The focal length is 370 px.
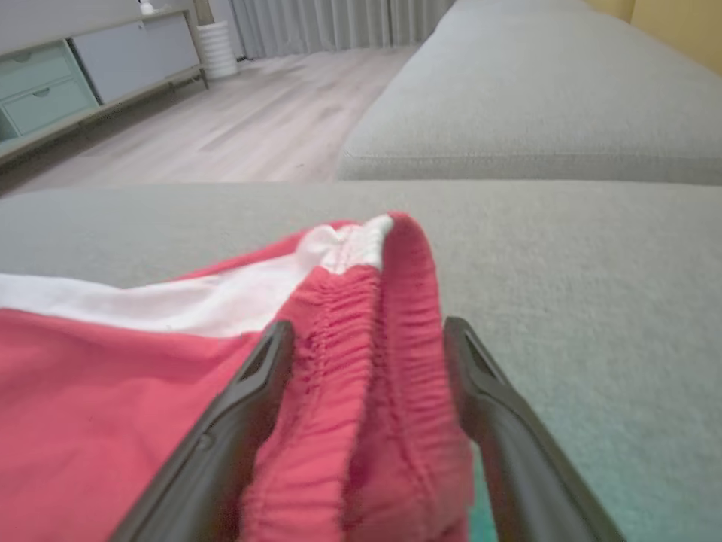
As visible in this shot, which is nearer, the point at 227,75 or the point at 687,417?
the point at 687,417

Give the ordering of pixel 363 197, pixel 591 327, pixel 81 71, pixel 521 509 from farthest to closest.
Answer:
pixel 81 71 → pixel 363 197 → pixel 591 327 → pixel 521 509

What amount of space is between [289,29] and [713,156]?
377.4 centimetres

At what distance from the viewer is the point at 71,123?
73.20 inches

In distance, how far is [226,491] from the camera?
0.205 feet

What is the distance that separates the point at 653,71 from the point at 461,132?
308 millimetres

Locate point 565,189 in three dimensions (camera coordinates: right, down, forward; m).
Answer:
(0.147, -0.058, 0.267)

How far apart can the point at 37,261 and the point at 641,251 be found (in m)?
0.395

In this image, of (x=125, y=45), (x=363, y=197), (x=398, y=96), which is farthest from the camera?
(x=125, y=45)

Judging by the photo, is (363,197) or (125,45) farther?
(125,45)

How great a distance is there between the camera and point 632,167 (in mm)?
390

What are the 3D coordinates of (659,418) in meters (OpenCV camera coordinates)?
(0.101, 0.050, 0.119)

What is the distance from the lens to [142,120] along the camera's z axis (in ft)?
7.503

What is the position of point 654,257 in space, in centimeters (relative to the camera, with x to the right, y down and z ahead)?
(15.0, -0.7, 18.7)

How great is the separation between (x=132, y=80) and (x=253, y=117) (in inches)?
31.56

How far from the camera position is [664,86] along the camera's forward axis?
0.466m

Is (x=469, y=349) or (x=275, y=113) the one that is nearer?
(x=469, y=349)

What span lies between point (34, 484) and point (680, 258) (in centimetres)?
29.5

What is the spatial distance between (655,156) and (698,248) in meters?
0.256

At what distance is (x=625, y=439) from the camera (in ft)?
0.376

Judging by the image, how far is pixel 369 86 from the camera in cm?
218.6

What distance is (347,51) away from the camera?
128.80 inches

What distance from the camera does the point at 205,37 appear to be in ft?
9.111
